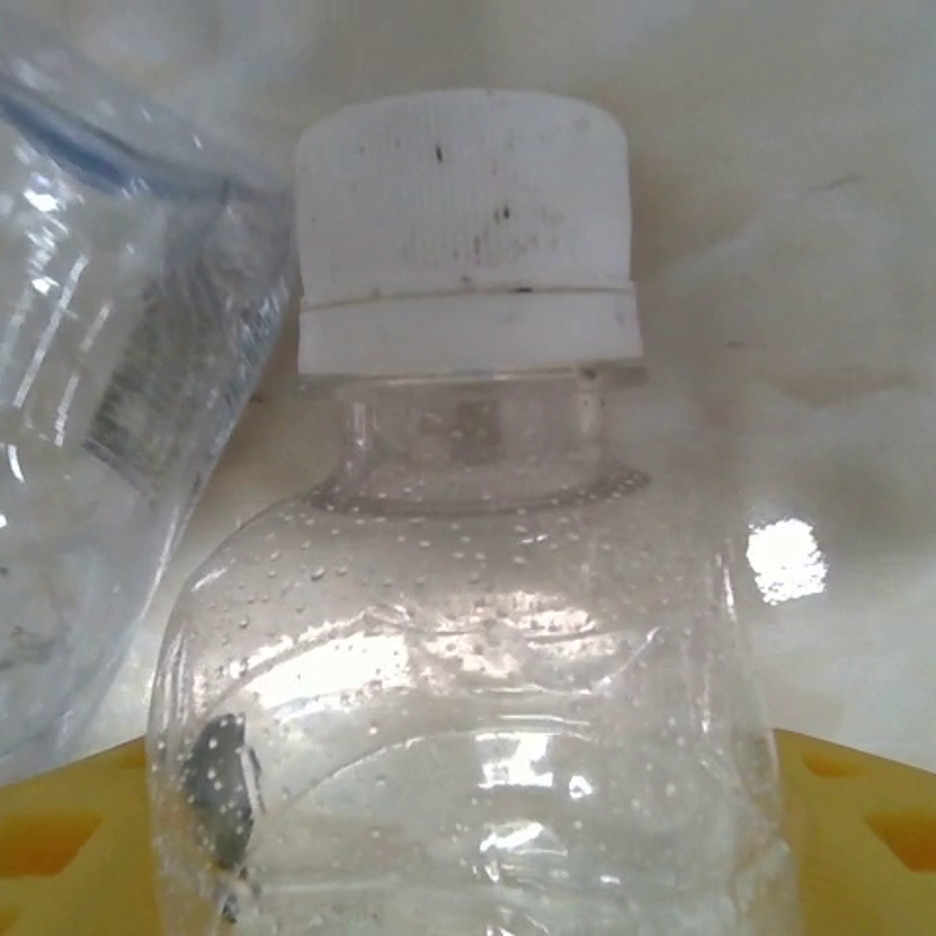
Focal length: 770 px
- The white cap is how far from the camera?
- 0.075 meters
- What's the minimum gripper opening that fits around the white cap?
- 0.037 meters
